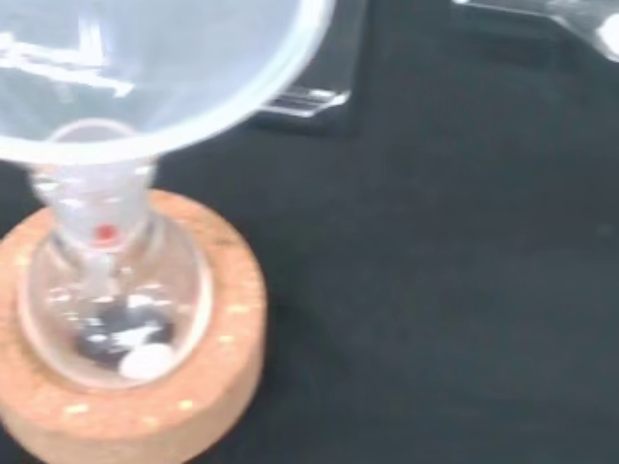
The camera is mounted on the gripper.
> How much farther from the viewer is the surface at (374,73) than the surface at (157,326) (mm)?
roughly 101mm
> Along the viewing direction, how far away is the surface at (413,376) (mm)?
roughly 321mm
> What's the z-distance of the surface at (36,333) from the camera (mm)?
roughly 282mm
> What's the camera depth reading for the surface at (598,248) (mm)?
roughly 350mm
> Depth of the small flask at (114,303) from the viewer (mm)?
roughly 278mm
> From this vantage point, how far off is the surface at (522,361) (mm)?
roughly 325mm
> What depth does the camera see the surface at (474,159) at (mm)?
roughly 367mm
